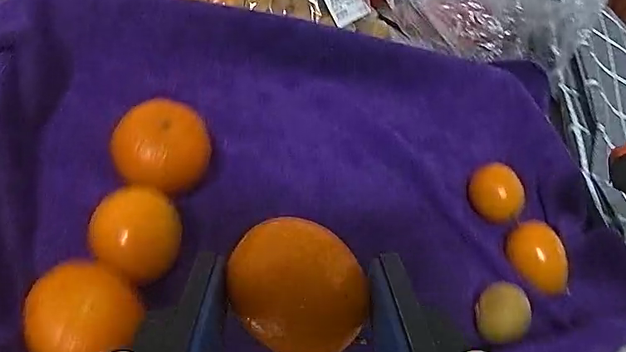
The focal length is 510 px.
1. To keep the yellow-green fruit at x=501, y=308 in view, which half of the photo should you cover, the left or right?
a. right
b. left
b. left
2. Which half of a non-mirrored copy of this photo contains the yellow-green fruit at x=501, y=308, right or left?
a. left
b. right
b. right
3. Would `dist(the yellow-green fruit at x=501, y=308) > dist(the orange at x=298, y=289)` evaluate to true, with dist measured from the camera?
a. no
b. yes
b. yes
